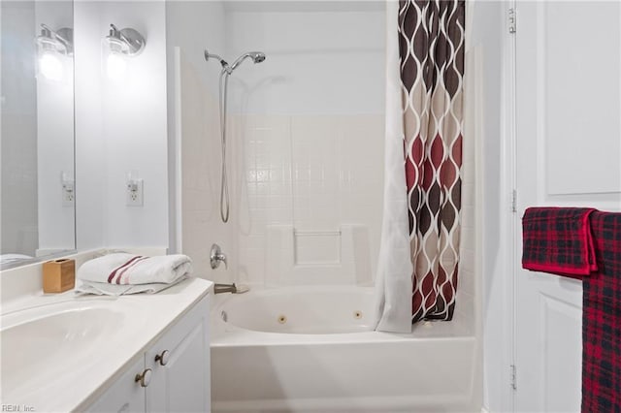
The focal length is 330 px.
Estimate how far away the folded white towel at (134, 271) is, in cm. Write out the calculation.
Edges: (78, 268), (190, 268)
True size ≈ 32.5 cm
Apparent size = 190 − 78 = 112 px
Depth = focal length × true size ÷ apparent size = 330 × 32.5 ÷ 112 = 95.8 cm
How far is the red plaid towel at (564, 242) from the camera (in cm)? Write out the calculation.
Edges: (522, 242), (594, 243)
True size ≈ 21.1 cm
Apparent size = √((594 − 522)² + (243 − 242)²) = 72 px
Depth = focal length × true size ÷ apparent size = 330 × 21.1 ÷ 72 = 96.7 cm
